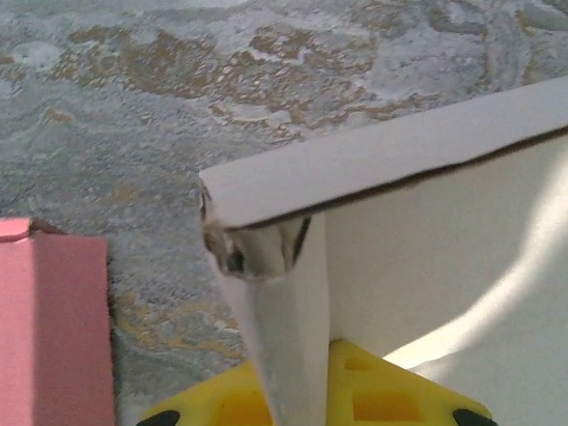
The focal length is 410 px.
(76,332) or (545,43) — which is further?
(545,43)

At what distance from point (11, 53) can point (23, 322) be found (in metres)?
0.109

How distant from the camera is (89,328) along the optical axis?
0.121m

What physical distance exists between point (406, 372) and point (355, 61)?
12.5 cm

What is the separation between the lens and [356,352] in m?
0.083

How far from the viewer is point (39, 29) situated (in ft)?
0.528

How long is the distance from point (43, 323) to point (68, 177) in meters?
0.058

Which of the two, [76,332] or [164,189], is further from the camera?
[164,189]

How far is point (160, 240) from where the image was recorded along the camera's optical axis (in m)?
0.140

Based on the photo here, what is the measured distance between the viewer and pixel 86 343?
4.67 inches

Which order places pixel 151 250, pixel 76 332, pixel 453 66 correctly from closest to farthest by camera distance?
1. pixel 76 332
2. pixel 151 250
3. pixel 453 66

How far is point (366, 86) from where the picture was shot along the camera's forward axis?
0.516 ft

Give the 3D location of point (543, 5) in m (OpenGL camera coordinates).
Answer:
(0.114, 0.091, -0.170)

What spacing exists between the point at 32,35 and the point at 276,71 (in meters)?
0.094

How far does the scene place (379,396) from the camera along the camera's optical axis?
69 millimetres

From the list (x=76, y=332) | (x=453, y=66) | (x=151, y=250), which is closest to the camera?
(x=76, y=332)

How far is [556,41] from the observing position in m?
0.166

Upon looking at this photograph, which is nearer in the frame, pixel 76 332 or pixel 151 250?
pixel 76 332

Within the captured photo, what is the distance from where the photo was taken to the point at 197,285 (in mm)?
136

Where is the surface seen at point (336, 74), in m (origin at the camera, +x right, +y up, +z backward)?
(0.021, 0.054, -0.159)

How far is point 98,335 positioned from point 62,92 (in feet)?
0.296

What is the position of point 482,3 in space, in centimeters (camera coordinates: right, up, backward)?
(8.6, 9.0, -17.0)

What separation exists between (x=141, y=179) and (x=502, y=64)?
0.149 metres
